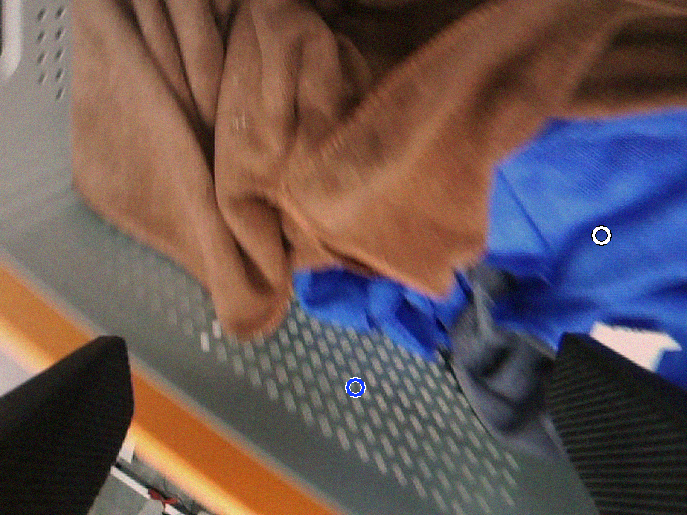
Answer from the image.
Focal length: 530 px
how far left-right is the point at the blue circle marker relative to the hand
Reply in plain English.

Best guess: 0.9 cm right.

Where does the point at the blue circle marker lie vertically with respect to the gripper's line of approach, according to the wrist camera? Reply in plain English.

10.6 cm down.

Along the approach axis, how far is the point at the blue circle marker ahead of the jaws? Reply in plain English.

Approximately 13.6 cm.

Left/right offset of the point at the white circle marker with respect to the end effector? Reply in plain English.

Approximately 11.6 cm right.

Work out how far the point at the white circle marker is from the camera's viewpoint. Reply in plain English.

23.5 cm, roughly.

